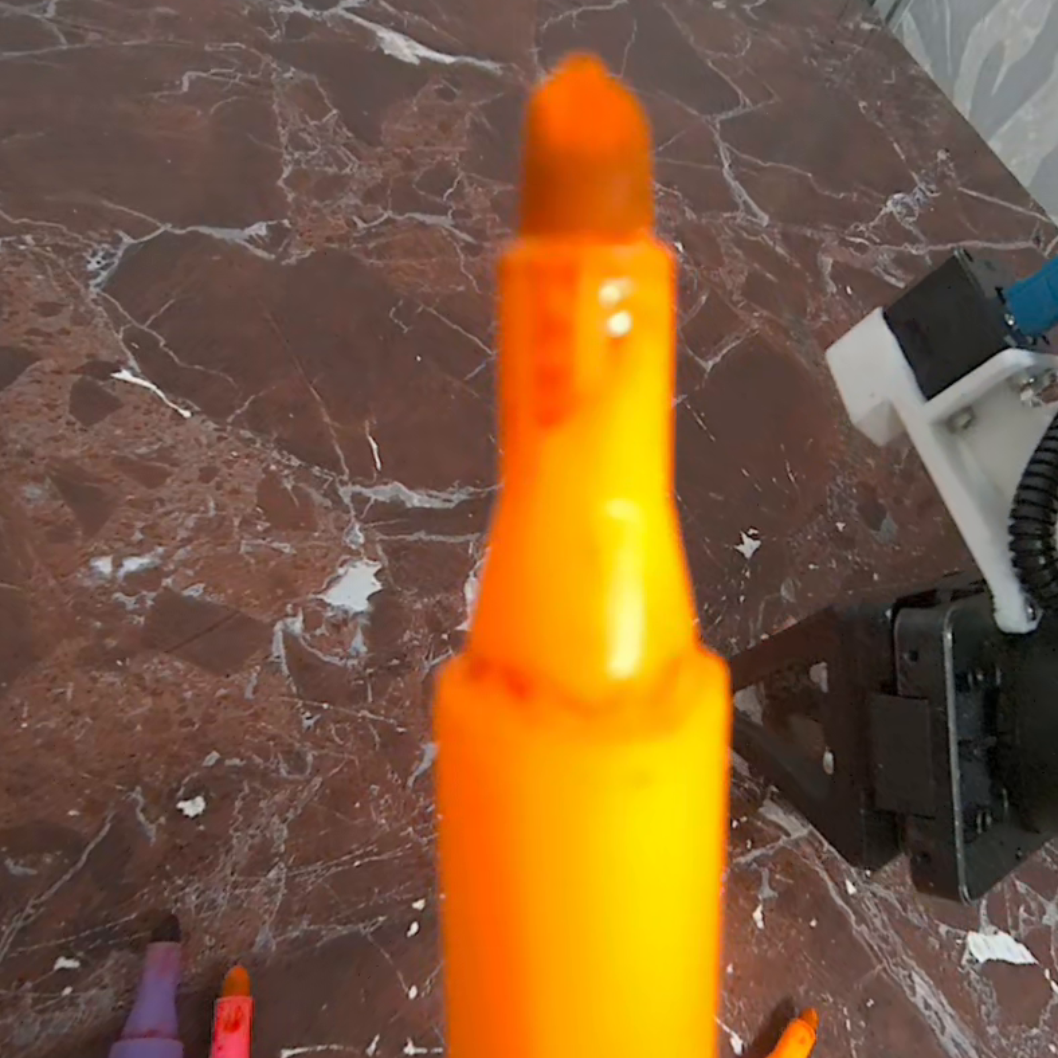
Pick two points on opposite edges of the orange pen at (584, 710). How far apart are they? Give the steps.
Real span ≈ 1.5 cm
Edge pixels: (435, 710), (729, 710)
Apparent span = 729 - 435 = 294 px
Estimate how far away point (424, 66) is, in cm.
44.7
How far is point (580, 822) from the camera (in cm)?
4.2
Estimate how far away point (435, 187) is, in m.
0.404
